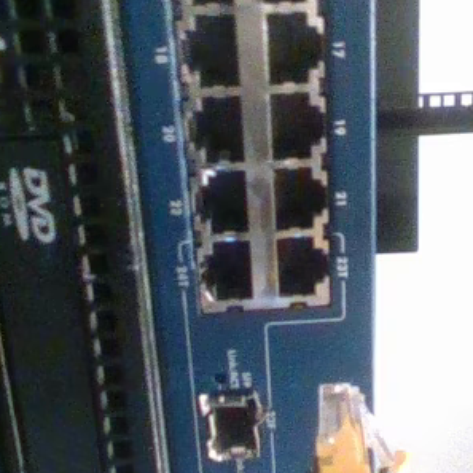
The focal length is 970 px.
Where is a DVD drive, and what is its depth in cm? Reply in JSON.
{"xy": [34, 204], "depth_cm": 16.8}
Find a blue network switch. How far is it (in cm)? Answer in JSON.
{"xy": [312, 126], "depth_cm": 17.9}
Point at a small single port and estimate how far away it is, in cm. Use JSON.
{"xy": [228, 429], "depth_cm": 20.3}
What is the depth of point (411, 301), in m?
3.094
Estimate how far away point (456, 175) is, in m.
2.876
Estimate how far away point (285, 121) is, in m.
0.179
